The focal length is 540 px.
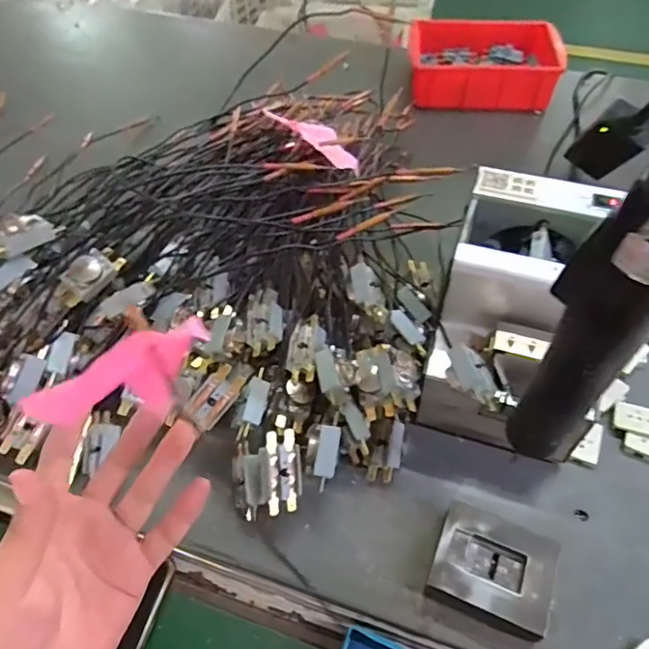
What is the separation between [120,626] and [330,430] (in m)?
0.181

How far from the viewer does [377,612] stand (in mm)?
384

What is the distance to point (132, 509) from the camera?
0.304 metres

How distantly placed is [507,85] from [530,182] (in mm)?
359

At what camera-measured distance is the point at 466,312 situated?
42.0 cm

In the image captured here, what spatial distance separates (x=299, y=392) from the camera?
0.439m

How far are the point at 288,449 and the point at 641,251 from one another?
276 mm

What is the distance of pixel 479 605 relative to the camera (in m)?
0.361

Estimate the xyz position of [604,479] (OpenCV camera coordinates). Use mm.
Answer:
(225, 125, 433)

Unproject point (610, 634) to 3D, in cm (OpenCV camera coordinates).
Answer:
(19.4, 21.0, 36.5)

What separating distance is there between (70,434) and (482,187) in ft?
1.141

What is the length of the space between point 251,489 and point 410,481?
13.1cm

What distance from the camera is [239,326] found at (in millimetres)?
459

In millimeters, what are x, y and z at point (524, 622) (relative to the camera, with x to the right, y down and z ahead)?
(132, 196, 354)

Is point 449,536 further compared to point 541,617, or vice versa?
point 449,536

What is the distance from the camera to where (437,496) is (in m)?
0.433

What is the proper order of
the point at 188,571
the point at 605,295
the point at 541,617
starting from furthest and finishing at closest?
the point at 188,571 > the point at 541,617 > the point at 605,295

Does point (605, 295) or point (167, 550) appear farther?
point (167, 550)

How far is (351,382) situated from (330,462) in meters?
0.062

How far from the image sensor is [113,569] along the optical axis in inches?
11.64

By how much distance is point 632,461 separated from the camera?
0.438 m

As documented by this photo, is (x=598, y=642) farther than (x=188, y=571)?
No

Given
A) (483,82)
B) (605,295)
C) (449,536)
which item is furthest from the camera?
(483,82)
